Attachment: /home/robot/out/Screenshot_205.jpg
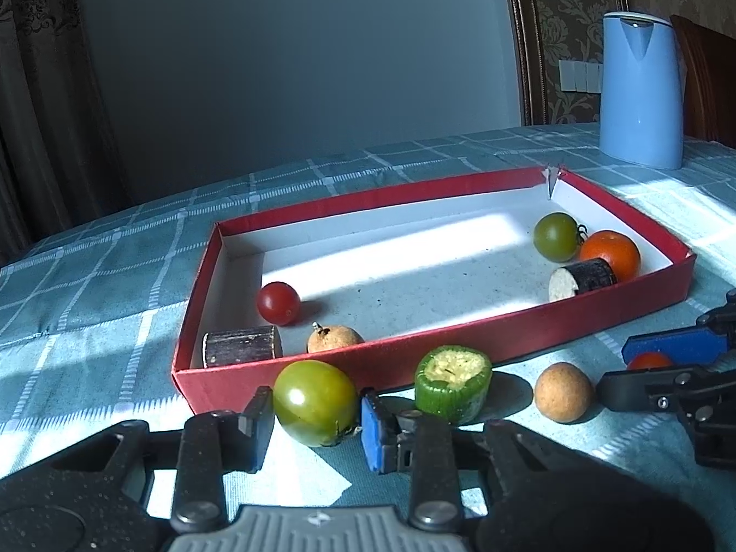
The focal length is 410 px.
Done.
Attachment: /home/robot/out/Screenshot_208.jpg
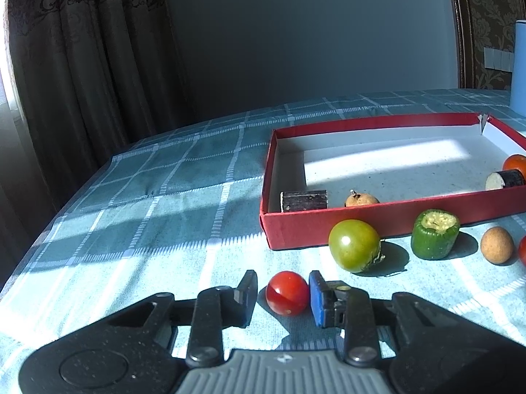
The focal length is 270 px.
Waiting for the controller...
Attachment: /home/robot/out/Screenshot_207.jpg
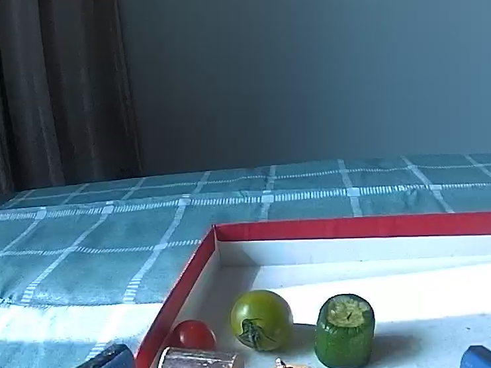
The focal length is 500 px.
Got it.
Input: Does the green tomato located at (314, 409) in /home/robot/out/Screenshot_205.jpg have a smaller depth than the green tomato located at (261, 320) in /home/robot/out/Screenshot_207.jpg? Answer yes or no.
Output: yes
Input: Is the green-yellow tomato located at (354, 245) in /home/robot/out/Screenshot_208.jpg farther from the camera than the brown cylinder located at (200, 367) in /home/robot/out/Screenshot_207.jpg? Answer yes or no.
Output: no
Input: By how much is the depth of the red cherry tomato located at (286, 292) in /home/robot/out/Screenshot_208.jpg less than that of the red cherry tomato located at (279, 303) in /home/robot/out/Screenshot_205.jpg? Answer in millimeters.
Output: 99
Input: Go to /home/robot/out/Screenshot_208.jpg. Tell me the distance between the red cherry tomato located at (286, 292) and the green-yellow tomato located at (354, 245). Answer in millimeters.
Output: 50
